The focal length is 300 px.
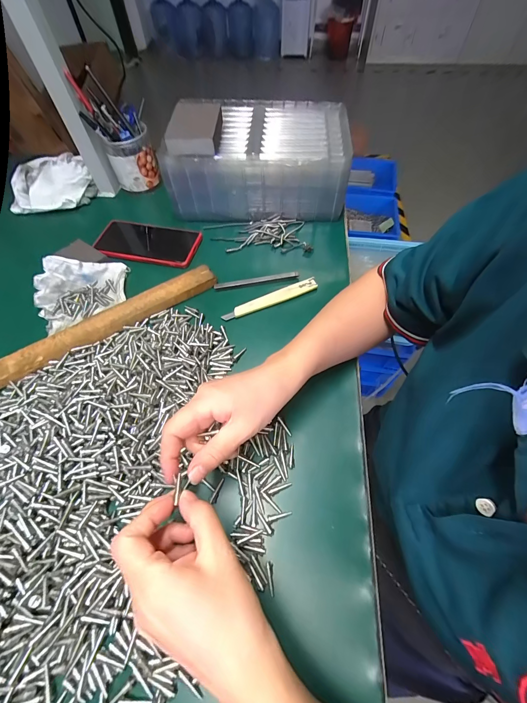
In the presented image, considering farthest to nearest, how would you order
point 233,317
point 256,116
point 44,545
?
point 256,116 > point 233,317 > point 44,545

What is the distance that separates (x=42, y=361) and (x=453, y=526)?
0.440 m

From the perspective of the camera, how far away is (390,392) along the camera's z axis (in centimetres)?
108.7

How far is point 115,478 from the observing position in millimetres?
293

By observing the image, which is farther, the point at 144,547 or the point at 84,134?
the point at 84,134

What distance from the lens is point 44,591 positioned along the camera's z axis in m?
0.245

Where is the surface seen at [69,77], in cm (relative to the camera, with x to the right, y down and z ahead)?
(-26.5, -37.6, 40.5)

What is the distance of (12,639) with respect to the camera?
0.756ft

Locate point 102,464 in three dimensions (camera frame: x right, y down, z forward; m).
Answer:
(-0.161, 0.113, 0.296)

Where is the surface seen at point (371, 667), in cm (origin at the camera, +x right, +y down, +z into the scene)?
(8.2, 24.2, 22.6)

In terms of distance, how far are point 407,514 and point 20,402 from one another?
0.410 metres

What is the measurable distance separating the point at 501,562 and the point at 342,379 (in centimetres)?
20.4

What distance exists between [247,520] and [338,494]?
9.1cm

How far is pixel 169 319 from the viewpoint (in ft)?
1.301

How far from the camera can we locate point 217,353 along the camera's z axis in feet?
1.207

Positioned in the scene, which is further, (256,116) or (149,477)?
(256,116)

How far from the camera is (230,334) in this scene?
0.402 meters

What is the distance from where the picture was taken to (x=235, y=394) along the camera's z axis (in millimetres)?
248

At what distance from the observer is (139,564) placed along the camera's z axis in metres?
0.180

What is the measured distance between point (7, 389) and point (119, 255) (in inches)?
9.26

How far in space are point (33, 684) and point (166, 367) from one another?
0.884 ft

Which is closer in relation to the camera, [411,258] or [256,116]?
[411,258]

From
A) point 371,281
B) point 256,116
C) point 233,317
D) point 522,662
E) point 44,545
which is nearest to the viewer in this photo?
point 522,662
